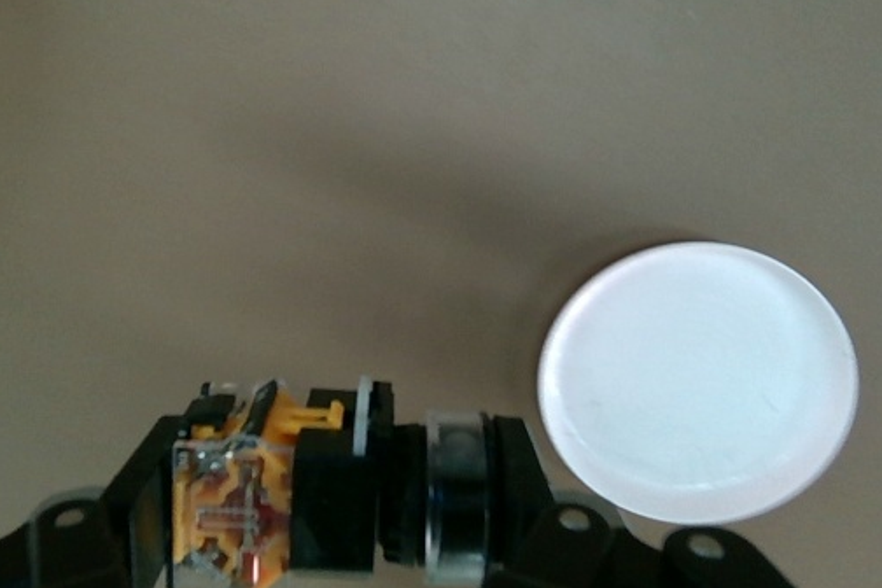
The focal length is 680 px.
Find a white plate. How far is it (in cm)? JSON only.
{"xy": [699, 364], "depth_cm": 43.1}
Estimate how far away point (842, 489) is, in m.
0.433
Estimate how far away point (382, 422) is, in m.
0.142
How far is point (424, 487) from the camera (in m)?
0.136
